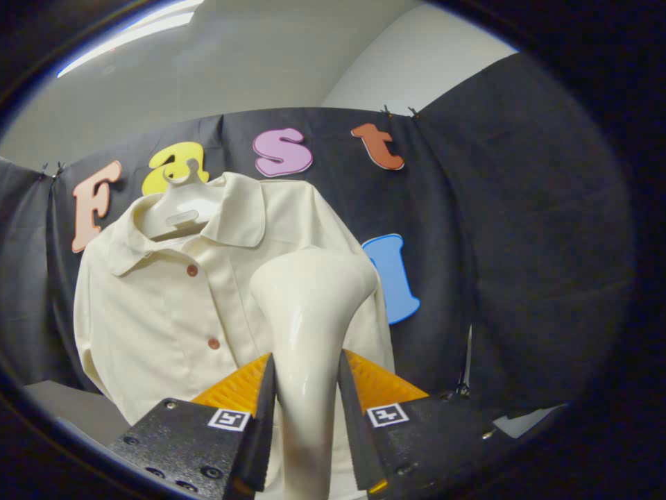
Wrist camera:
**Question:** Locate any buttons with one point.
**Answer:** <213, 343>

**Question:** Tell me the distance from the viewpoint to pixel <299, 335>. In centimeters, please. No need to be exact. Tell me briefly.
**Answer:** 12 centimeters or so.

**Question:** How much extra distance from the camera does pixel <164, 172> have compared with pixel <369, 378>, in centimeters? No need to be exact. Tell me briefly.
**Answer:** It's 43 centimeters deeper.

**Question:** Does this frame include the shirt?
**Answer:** yes

